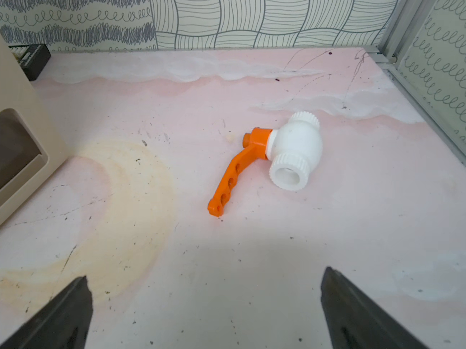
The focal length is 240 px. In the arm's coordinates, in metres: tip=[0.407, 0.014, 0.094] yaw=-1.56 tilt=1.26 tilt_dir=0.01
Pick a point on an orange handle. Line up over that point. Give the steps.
Orange handle: pixel (257, 143)
Spot straight below the gripper: (206, 333)
Offset right in the picture ~ 0.047 m
Offset up in the picture ~ 0.127 m
Picture right, in the arm's axes = (cos(yaw), sin(yaw)) = (cos(-1.56), sin(-1.56)) = (0.011, -1.000)
Picture up, in the arm's axes = (-sin(yaw), cos(yaw)) = (1.000, 0.011)
Move = offset right * picture right + offset up * picture up = 0.047 * (0.011, -1.000) + 0.127 * (1.000, 0.011) = (0.128, -0.046) m
Target = tip + move = (0.407, 0.014) + (0.128, -0.046) = (0.535, -0.032) m
Length of the move = sqrt(0.128**2 + (-0.046)**2) = 0.136 m
Lined up before the move (within 0.02 m)? 0.136 >= 0.02, so no
